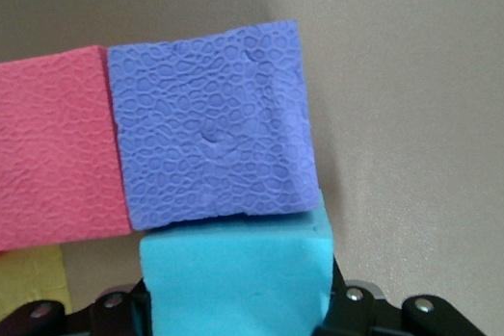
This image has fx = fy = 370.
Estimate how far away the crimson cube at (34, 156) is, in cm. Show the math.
Real span ≈ 5.5 cm
Opposite edges: (21, 61), (47, 244)
Apparent span = sqrt((47 - 21)^2 + (244 - 61)^2) = 185 px
Depth = focal length * real span / apparent span = 370 * 5.5 / 185 = 11.0 cm
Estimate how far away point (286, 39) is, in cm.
10.9
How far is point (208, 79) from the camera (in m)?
0.110
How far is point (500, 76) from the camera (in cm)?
16.8
